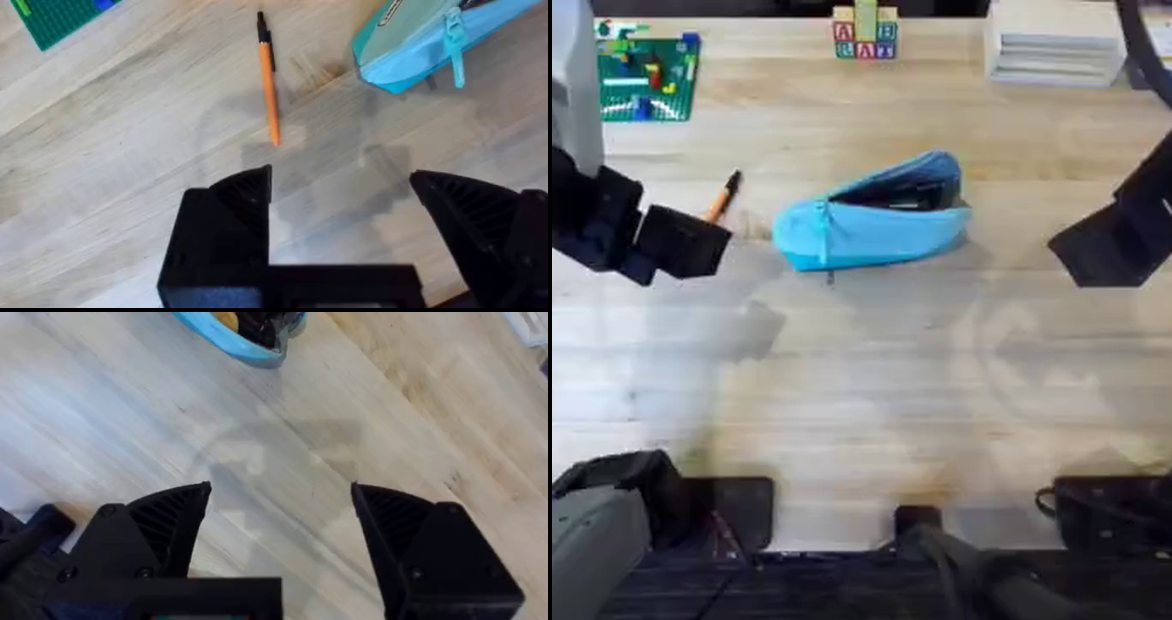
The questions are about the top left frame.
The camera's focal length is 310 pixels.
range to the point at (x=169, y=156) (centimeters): 36.7
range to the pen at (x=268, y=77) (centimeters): 34.6
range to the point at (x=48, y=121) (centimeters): 37.2
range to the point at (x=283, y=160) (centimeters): 35.9
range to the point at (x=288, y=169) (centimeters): 36.0
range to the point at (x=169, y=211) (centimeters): 37.2
